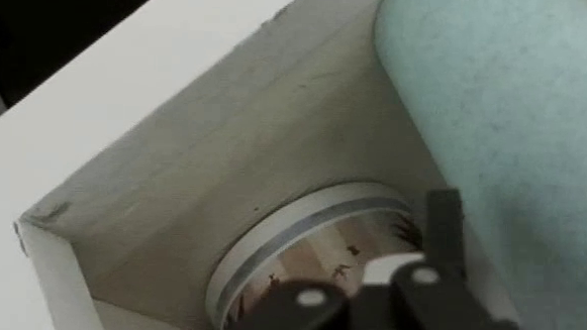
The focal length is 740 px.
### How far into the scene is the spot at pixel (25, 301), counting from the camera (cm)? Leave out the unit.
21.0

### How far into the scene is the spot at pixel (317, 46), counting from the camera (cm)? Leave out the unit.
22.5

### How far into the scene is the patterned mug at (328, 251), counting from the camera (cm)? Leave out the unit.
26.1

### How far into the scene is the spot at pixel (308, 175), counting from the camera (cm)? Leave out the unit.
26.9

### How far into the scene is the spot at pixel (231, 144), counting from the camera (cm)? Leave out the unit.
24.0

### How far into the scene is the spot at pixel (377, 144), counting from the camera (cm)? Leave out the unit.
27.5

